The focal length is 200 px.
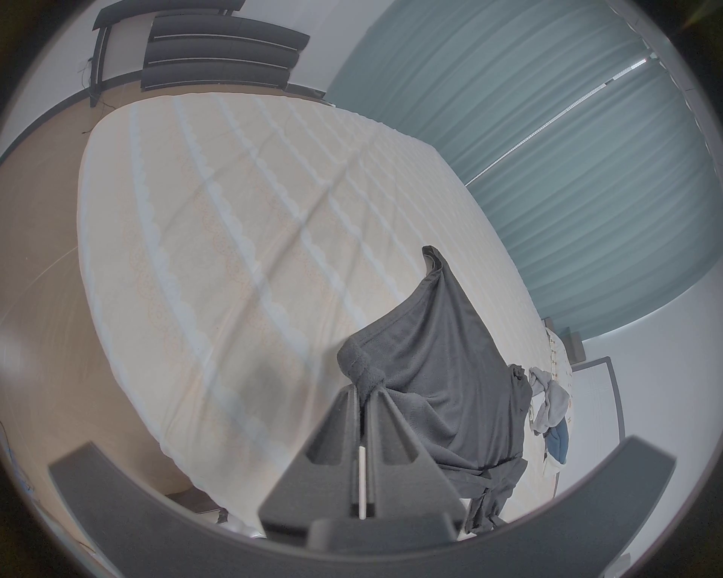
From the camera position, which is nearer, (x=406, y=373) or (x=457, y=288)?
(x=406, y=373)

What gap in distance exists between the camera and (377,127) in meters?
0.552

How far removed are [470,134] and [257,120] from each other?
58.54 inches

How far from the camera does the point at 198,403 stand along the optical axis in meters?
0.104

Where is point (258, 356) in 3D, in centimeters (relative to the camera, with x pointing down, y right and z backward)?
(5.5, -8.3, -14.3)

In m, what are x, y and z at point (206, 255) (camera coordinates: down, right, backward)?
(-0.029, -0.136, -0.144)

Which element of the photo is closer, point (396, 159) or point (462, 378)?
point (462, 378)

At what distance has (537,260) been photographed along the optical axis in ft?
3.762

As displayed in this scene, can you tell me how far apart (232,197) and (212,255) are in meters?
0.074

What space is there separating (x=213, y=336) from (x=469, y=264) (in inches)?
21.31

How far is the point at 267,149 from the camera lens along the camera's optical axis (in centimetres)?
22.8

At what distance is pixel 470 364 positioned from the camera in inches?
11.68

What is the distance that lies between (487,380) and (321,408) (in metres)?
0.329

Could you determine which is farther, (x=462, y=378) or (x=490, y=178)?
(x=490, y=178)

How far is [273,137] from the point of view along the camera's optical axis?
244mm

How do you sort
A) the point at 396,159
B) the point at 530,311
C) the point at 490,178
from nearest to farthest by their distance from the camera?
the point at 396,159, the point at 530,311, the point at 490,178

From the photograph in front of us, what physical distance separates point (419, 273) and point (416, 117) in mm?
1606

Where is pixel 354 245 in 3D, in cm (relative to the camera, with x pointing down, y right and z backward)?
(-5.7, -0.7, -25.4)

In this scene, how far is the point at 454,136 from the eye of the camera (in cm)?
111.4

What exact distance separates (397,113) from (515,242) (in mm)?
1382

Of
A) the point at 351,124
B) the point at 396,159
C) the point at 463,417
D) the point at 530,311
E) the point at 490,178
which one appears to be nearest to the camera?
the point at 463,417

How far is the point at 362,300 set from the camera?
0.745ft

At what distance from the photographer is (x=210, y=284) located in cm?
13.9
